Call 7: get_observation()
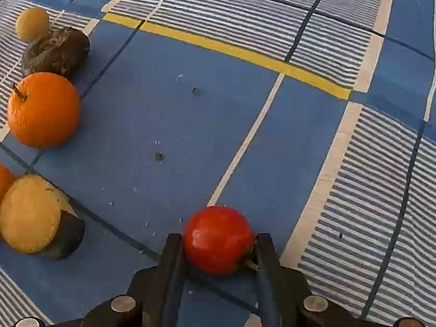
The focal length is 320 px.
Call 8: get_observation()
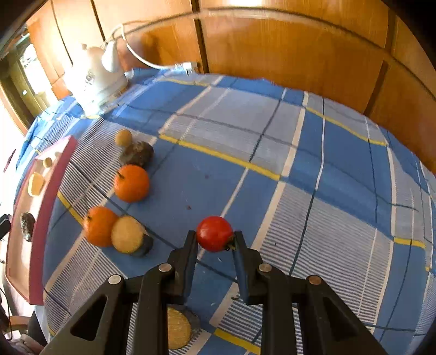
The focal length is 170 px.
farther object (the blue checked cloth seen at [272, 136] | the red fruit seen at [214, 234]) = The blue checked cloth.
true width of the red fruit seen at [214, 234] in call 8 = 1.0 inches.
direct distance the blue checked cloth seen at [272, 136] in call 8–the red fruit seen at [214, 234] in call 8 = 5.7 inches.
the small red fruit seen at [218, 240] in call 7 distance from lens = 4.2 inches.
